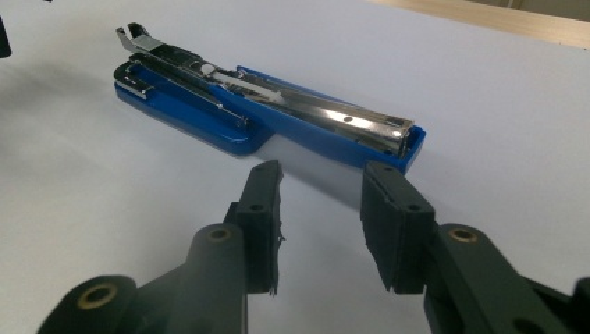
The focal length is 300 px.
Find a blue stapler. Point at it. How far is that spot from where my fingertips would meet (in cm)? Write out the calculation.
Where the fingertips would meet: at (318, 184), depth ≈ 11.2 cm
Blue stapler: at (233, 107), depth ≈ 17.1 cm
Forward = object depth - fingertip depth = 17.1 - 11.2 = 5.9 cm
Right of the fingertips ≈ -4.4 cm
Down from the fingertips ≈ -4.0 cm
Straight-line distance = √(forward² + right² + down²) = √(5.9² + (-4.4)² + (-4.0)²) = 8.4 cm
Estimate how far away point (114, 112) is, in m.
0.212
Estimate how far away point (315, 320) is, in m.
0.117
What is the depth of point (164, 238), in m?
0.145
